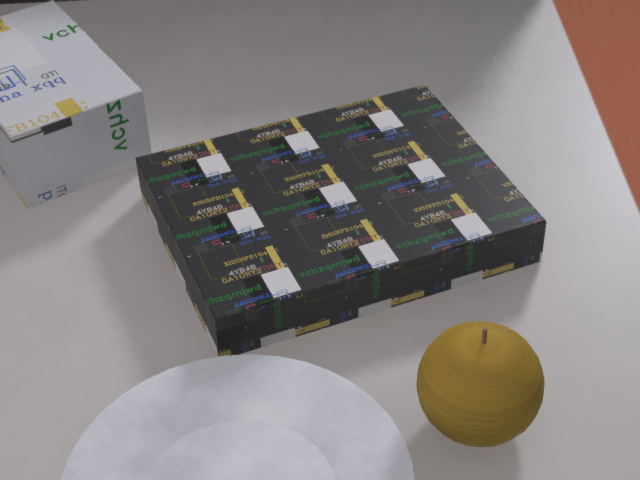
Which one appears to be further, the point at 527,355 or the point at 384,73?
the point at 384,73

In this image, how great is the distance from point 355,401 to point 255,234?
0.138 metres

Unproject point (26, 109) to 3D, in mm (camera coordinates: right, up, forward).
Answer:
(-202, 90, 801)

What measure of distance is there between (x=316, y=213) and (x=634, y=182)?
1.710 meters

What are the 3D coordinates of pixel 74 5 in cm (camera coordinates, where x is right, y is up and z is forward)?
(-21.9, 20.9, 103.8)

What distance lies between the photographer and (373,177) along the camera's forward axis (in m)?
0.776

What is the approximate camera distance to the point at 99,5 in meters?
1.037

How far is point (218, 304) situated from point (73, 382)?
0.098 m

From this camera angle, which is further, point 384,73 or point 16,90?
point 384,73

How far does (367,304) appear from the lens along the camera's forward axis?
0.720m

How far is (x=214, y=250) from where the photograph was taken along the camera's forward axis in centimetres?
72.3

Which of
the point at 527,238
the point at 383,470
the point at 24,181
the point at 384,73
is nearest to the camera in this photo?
the point at 383,470

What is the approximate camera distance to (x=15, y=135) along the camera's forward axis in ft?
2.554

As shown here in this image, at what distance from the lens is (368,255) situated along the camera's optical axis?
0.716 metres

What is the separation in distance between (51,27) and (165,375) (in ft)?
1.121

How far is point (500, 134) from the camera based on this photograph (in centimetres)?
87.1

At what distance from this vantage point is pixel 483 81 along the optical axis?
92.7cm

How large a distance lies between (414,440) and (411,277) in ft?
0.373

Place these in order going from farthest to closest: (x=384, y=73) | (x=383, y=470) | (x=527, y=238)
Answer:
(x=384, y=73) > (x=527, y=238) > (x=383, y=470)

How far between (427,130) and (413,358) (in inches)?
7.48

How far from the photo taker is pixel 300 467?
63.2 centimetres

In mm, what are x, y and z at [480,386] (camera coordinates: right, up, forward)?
(83, -76, 604)

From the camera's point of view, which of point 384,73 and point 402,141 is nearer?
point 402,141
